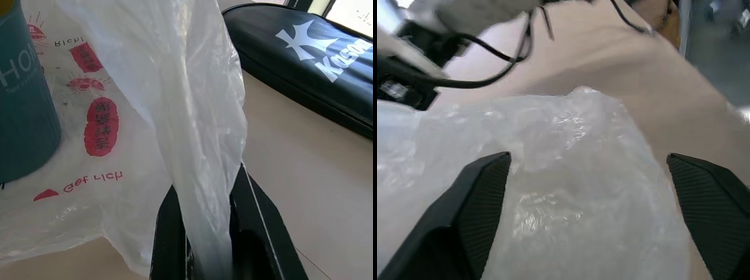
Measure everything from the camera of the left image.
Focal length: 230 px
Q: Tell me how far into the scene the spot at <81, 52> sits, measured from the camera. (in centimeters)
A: 19.8 cm
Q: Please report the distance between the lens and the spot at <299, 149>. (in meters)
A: 0.219 m
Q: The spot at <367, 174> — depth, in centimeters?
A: 20.8 cm
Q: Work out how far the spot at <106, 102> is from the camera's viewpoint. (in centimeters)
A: 17.8 cm
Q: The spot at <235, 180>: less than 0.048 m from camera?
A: No
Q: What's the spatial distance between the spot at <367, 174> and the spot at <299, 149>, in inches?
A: 2.5 in
